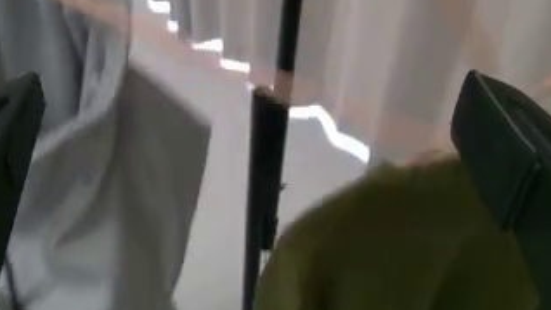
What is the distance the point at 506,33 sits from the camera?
119.7 cm

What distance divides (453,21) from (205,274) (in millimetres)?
825

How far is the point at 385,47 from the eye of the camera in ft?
4.82

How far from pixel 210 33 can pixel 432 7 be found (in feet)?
3.23

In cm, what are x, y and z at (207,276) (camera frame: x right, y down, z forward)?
(-17.2, 29.4, 138.3)

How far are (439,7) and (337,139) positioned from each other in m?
0.59

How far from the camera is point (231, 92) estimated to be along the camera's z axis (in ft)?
6.26

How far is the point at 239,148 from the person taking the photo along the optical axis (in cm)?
170.6

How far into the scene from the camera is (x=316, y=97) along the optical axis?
181.8cm

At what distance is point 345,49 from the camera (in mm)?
1602

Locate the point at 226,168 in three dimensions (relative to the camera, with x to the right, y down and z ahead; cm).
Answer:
(-15.0, 3.9, 164.6)

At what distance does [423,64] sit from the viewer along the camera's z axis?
53.79 inches

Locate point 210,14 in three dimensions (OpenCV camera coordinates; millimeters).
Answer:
(-241, -512, 1993)

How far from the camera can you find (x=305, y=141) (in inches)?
69.09

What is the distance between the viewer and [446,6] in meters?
1.26
